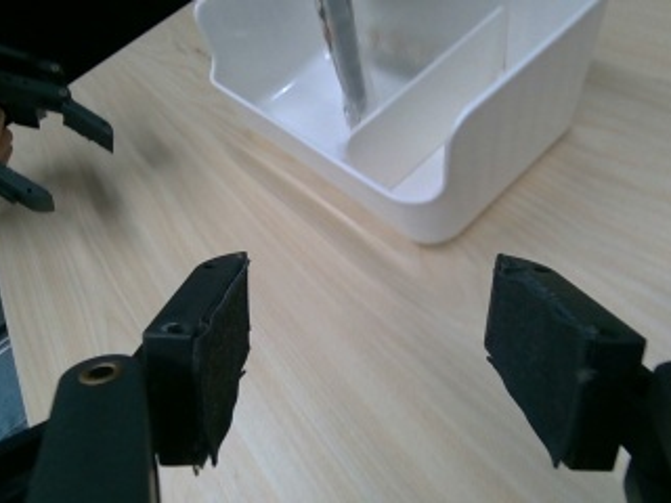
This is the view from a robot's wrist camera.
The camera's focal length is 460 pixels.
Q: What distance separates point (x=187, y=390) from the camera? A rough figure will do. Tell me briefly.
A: The depth is 7 cm.
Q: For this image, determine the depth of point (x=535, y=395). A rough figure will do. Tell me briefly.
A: 8 cm.
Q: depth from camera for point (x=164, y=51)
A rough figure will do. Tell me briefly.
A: Depth: 50 cm.
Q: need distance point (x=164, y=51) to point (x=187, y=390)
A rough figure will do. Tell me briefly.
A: Somewhere around 52 cm.
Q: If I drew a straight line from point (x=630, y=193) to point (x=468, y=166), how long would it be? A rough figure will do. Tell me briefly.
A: Roughly 10 cm.
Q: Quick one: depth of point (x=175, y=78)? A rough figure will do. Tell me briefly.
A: Its depth is about 46 cm.
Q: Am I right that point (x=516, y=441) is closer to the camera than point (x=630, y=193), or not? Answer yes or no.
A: yes
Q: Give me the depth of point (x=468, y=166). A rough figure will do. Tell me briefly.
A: 21 cm, roughly.
